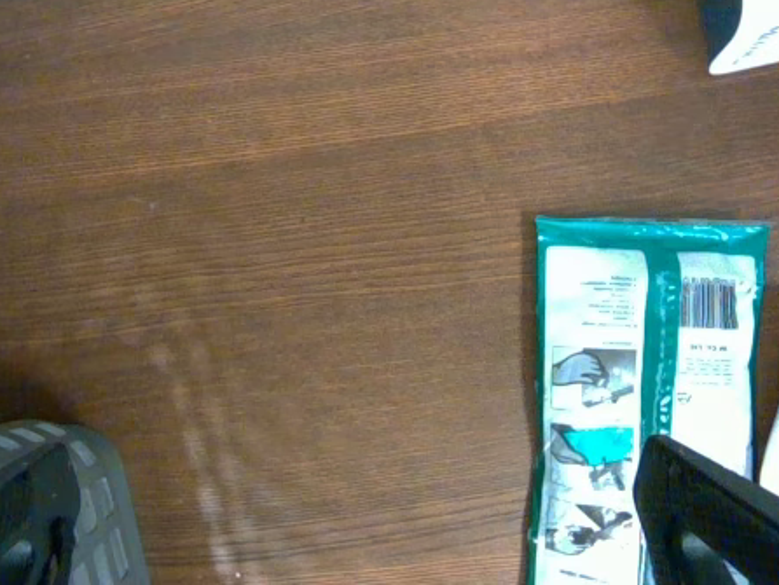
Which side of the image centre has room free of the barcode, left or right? left
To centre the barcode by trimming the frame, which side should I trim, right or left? left
